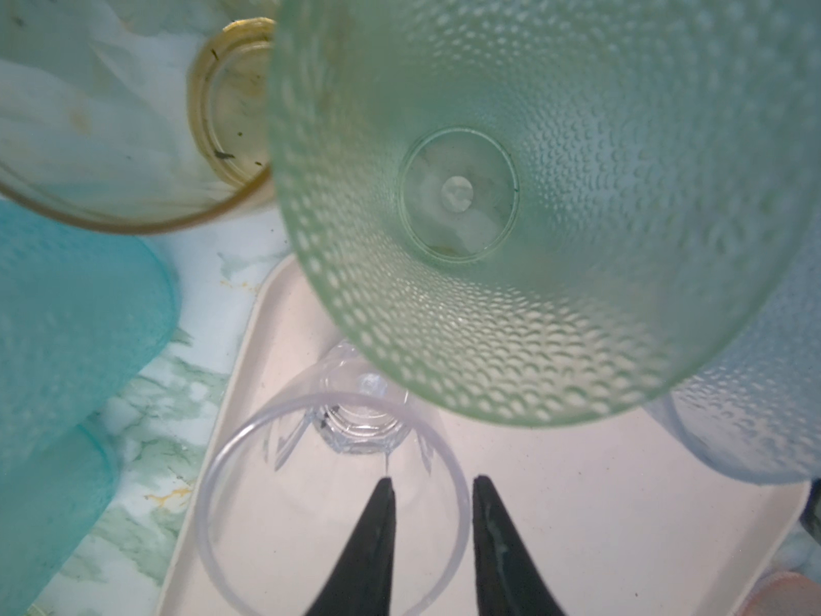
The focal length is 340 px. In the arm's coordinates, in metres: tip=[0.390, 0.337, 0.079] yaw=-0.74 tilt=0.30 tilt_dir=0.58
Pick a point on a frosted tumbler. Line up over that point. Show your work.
Frosted tumbler: at (47, 304)
Where the gripper would land: (416, 392)
Offset right in the picture ≈ -0.092 m
Offset up in the picture ≈ 0.050 m
Picture right, in the arm's axes = (cos(yaw), sin(yaw)) = (cos(-0.74), sin(-0.74)) = (0.738, -0.674)
Picture up, in the arm's axes = (-sin(yaw), cos(yaw)) = (0.674, 0.738)
Move = offset right × picture right + offset up × picture up = -0.092 × (0.738, -0.674) + 0.050 × (0.674, 0.738) = (-0.034, 0.099) m
Goal = tip + move = (0.390, 0.337) + (-0.034, 0.099) = (0.356, 0.436) m
Distance to move = √((-0.034)² + 0.099²) = 0.105 m
Lined up to begin with (within 0.02 m)? 0.105 ≥ 0.02, so no
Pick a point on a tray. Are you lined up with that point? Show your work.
Tray: at (649, 537)
Where the gripper would land: (416, 392)
Offset right in the picture ≈ 0.120 m
Offset up in the picture ≈ -0.080 m
Picture right, in the arm's axes = (cos(yaw), sin(yaw)) = (cos(-0.74), sin(-0.74)) = (0.738, -0.674)
Picture up, in the arm's axes = (-sin(yaw), cos(yaw)) = (0.674, 0.738)
Move = offset right × picture right + offset up × picture up = 0.120 × (0.738, -0.674) + (-0.080) × (0.674, 0.738) = (0.035, -0.140) m
Goal = tip + move = (0.390, 0.337) + (0.035, -0.140) = (0.425, 0.197) m
Distance to move = √(0.035² + (-0.140)²) = 0.144 m
Lined up (within 0.02 m)? 0.144 ≥ 0.02, so no
